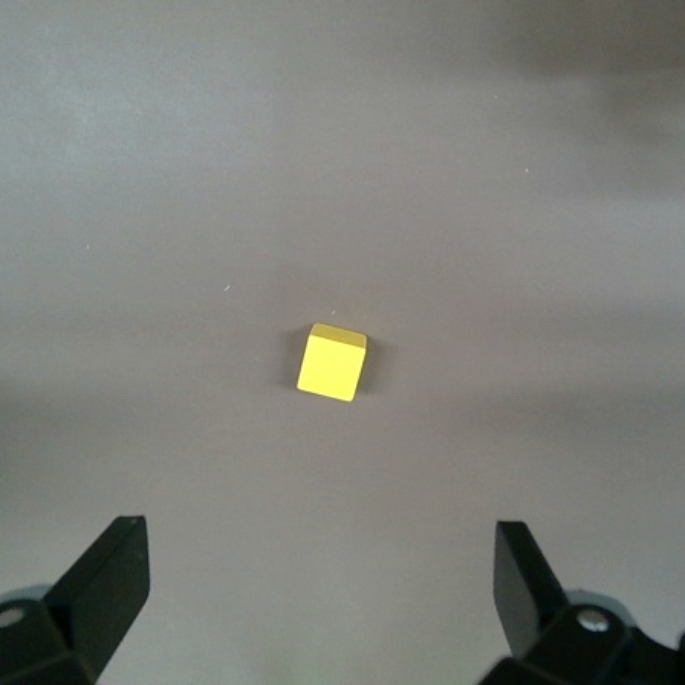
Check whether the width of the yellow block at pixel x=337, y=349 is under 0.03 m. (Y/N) N
